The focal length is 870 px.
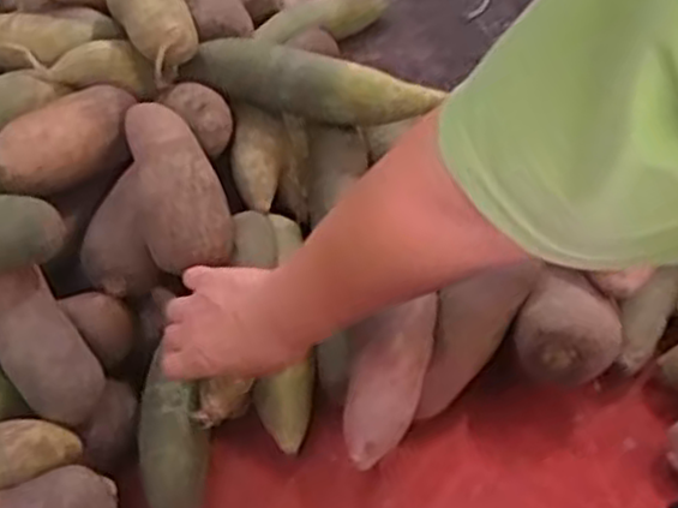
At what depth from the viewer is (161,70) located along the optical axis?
29.27 inches

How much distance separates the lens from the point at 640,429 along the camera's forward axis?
0.759 meters

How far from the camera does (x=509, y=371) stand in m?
0.757

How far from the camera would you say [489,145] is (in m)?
0.344

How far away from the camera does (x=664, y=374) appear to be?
0.779 m

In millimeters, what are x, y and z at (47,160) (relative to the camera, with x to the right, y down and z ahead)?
(-239, -78, 690)

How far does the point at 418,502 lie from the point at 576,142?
0.458 meters

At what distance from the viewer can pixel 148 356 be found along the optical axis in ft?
2.409

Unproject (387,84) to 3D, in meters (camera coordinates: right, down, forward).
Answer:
(0.037, -0.142, 0.761)

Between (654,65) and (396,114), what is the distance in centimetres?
51.5

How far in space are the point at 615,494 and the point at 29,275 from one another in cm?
49.1

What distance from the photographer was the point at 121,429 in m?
0.672

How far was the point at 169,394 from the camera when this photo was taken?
0.670 m

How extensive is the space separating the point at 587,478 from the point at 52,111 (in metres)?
0.526

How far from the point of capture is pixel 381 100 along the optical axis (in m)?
0.764

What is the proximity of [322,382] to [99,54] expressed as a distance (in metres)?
0.365

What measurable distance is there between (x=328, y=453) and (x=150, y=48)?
1.237 feet

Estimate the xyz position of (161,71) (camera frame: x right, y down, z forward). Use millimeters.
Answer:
(-154, -157, 744)
